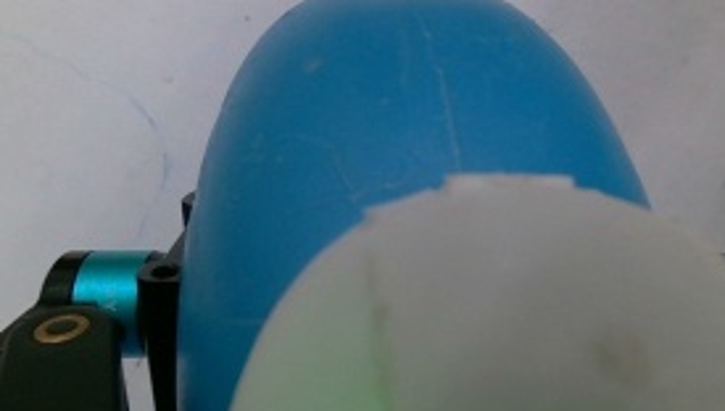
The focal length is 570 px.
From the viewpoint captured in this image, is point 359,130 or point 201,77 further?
point 201,77

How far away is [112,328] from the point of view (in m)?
0.083

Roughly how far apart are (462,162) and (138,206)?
17.3 centimetres

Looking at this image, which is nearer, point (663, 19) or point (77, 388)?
point (77, 388)

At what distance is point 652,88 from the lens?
0.799 ft

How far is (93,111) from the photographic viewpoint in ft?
0.743

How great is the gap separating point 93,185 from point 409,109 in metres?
0.176

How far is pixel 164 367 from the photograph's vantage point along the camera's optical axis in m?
0.096

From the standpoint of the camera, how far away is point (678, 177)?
239mm

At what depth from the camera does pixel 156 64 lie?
231mm

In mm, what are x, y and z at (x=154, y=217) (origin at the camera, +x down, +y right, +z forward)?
(5, -82, 222)

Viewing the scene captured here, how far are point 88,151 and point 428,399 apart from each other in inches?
8.05

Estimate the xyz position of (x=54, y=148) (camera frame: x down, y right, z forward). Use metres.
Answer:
(-0.023, -0.123, 0.223)

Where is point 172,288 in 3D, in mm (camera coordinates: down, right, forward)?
(14, -32, 96)

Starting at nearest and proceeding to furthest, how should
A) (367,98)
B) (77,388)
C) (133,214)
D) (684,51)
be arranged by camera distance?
(77,388), (367,98), (133,214), (684,51)

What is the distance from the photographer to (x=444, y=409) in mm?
61

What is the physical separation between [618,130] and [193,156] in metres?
0.174

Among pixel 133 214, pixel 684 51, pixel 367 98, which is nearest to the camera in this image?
pixel 367 98

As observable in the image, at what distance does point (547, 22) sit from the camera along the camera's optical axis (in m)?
0.244

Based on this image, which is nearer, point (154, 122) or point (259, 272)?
point (259, 272)

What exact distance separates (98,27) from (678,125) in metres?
0.244

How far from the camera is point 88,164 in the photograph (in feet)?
0.733

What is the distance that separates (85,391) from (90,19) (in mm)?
206
